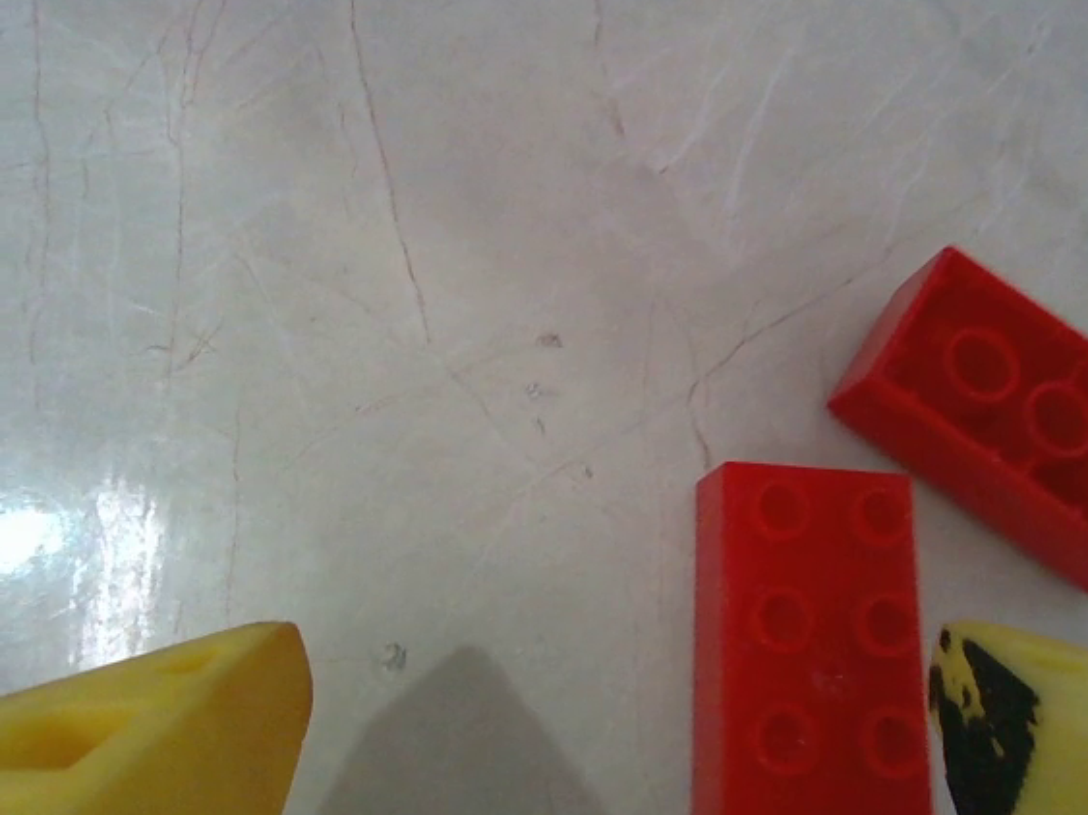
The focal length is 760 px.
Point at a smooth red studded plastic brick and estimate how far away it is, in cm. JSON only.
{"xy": [808, 674], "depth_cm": 10.9}
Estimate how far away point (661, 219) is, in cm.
15.3
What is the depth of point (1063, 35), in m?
0.185
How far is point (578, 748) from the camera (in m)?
0.121
